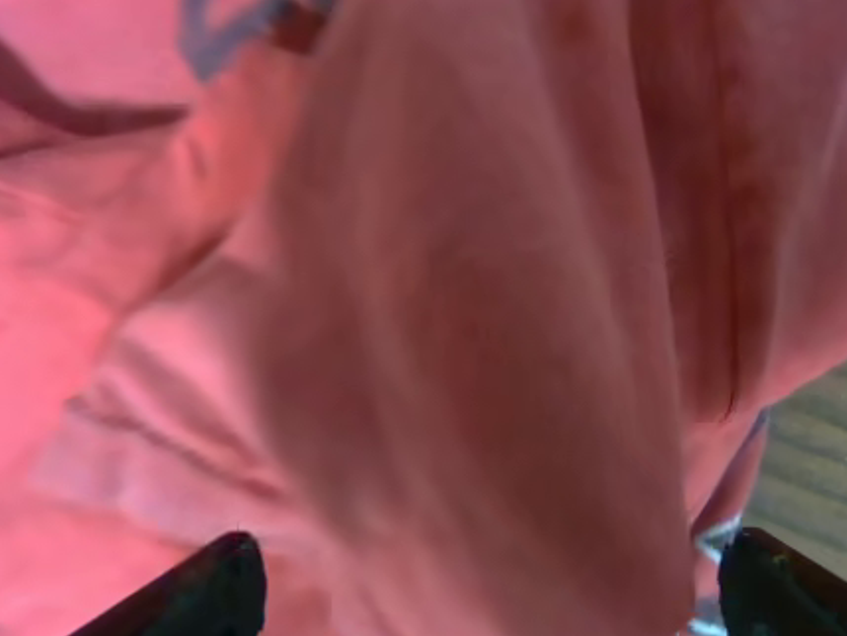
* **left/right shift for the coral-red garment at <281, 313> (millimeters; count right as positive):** -41
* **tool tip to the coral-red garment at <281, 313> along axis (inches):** 1.7
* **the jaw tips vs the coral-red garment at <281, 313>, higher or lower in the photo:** lower
